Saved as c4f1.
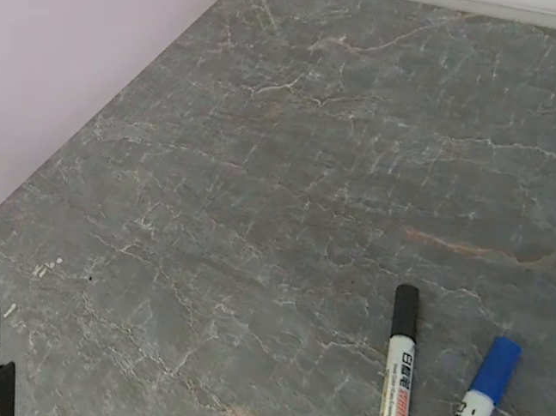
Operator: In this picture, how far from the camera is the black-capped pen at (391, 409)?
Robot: Approx. 373 mm
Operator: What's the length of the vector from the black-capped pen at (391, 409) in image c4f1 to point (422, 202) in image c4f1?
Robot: Approx. 150 mm
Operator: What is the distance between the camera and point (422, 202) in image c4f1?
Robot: Approx. 467 mm
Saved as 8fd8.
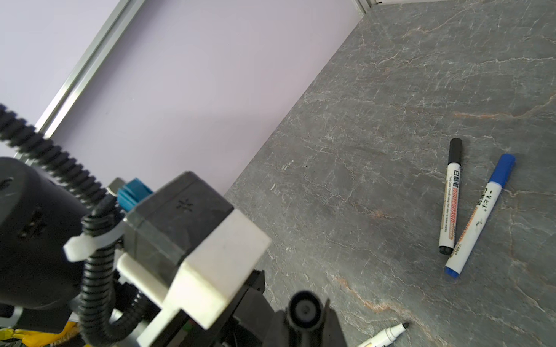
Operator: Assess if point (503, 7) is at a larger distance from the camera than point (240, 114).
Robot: No
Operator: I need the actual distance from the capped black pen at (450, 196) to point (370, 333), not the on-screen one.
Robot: Approx. 175 mm
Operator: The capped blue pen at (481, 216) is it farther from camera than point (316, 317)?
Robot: Yes
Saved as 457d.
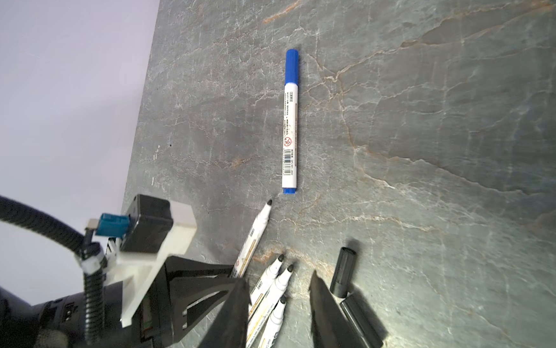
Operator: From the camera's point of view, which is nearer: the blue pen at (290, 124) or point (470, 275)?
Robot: Point (470, 275)
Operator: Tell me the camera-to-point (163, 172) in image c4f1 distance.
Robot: Approx. 583 mm
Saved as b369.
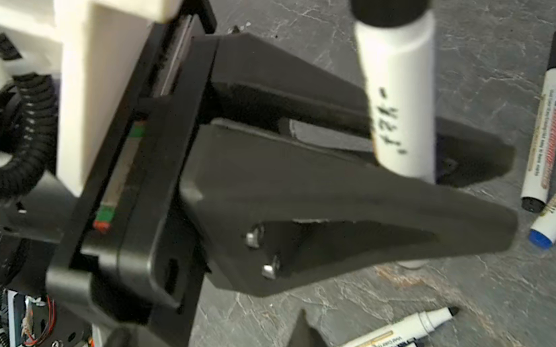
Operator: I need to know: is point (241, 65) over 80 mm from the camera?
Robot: Yes
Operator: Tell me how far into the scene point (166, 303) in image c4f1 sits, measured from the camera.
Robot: Approx. 482 mm
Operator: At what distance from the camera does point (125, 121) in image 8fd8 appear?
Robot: Approx. 623 mm
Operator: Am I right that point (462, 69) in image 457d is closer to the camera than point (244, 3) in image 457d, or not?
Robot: Yes
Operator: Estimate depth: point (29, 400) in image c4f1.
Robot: Approx. 462 mm
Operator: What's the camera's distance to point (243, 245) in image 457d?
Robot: Approx. 263 mm
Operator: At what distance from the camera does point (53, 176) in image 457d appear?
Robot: Approx. 489 mm
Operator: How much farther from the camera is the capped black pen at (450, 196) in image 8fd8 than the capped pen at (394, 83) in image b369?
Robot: 188 mm
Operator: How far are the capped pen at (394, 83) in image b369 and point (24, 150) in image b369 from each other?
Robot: Approx. 101 mm
